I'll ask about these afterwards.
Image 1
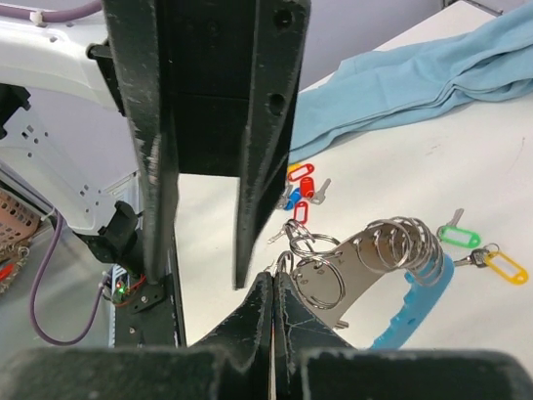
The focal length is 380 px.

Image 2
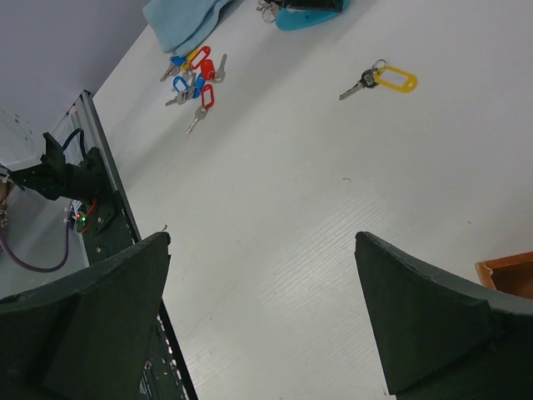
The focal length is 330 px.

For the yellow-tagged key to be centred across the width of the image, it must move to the left.
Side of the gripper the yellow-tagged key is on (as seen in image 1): right
